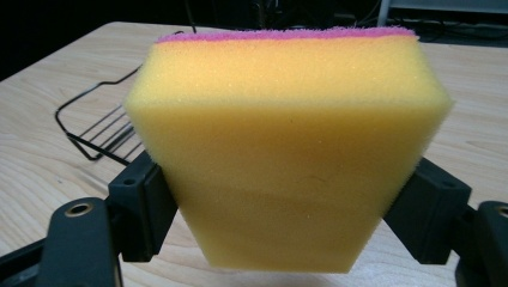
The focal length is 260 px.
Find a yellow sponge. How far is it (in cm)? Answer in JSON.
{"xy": [288, 148], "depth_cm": 5.3}
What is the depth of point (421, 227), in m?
0.067
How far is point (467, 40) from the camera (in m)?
1.423
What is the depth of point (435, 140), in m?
0.229
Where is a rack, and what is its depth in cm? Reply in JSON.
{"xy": [98, 135], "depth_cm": 30.7}
